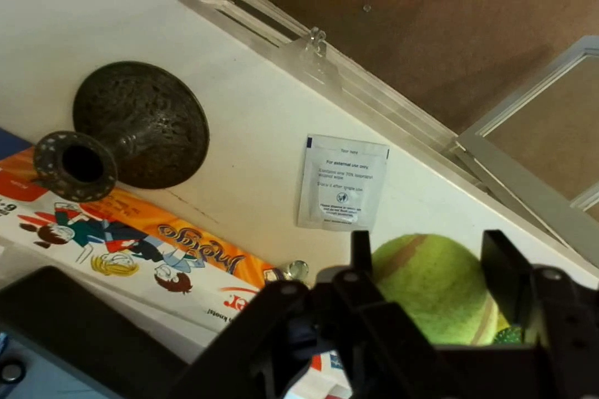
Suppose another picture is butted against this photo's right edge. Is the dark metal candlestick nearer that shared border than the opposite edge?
no
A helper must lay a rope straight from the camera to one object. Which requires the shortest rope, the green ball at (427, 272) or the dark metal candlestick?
the green ball
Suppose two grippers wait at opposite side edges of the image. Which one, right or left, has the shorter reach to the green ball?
right
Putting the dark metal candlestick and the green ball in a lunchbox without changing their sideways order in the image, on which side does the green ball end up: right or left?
right
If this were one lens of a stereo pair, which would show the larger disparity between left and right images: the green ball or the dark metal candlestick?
the green ball
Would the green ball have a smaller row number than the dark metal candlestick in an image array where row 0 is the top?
no
